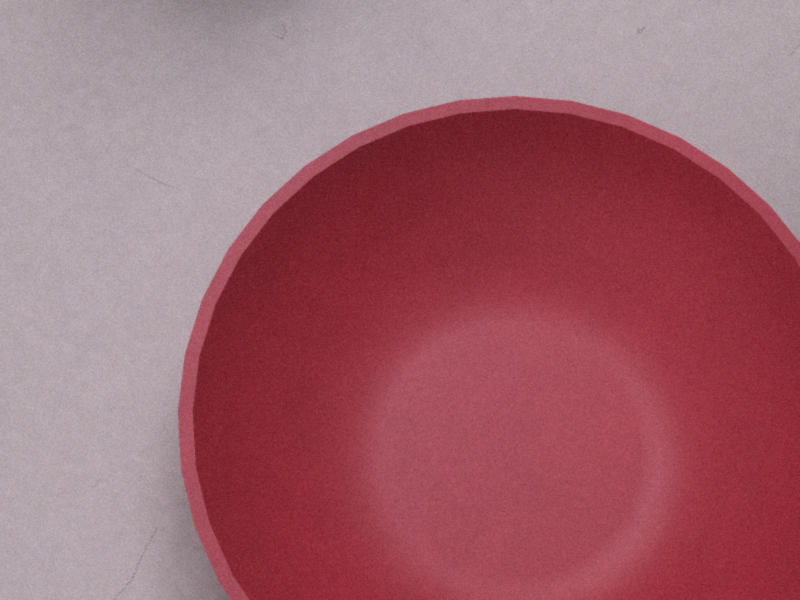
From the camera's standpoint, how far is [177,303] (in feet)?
1.489

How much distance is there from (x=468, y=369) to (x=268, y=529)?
0.060 m

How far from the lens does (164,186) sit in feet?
1.516

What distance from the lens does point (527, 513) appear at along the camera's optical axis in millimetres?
436

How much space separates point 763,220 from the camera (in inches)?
16.64

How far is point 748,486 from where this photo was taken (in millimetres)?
429

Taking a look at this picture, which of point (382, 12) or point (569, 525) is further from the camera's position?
point (382, 12)

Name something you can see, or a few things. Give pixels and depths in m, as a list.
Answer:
- bowl [501, 370]: 0.446 m

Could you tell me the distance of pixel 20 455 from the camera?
1.453ft

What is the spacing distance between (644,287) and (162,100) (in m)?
0.120

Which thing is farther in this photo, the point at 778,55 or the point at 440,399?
the point at 778,55

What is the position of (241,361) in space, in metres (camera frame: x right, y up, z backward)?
(-0.033, -0.013, -0.425)

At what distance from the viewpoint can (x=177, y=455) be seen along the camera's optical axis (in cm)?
44.3

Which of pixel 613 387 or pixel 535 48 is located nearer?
pixel 613 387

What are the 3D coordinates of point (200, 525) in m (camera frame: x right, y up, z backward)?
(-0.040, -0.045, -0.401)

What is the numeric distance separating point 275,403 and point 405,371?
0.032m

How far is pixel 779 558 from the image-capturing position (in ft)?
1.355
